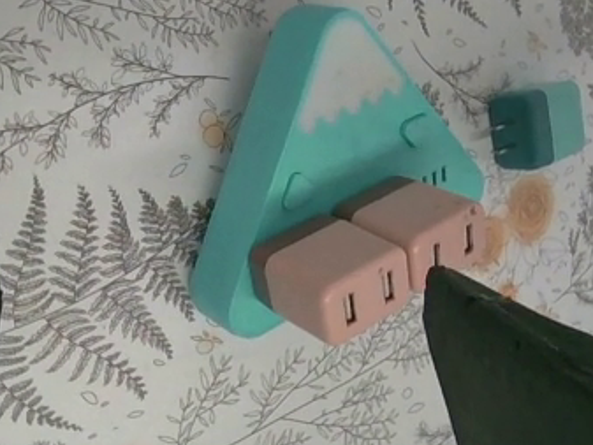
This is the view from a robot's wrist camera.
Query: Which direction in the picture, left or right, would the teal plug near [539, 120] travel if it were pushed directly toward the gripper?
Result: left
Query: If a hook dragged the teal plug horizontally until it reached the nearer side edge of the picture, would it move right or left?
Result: right
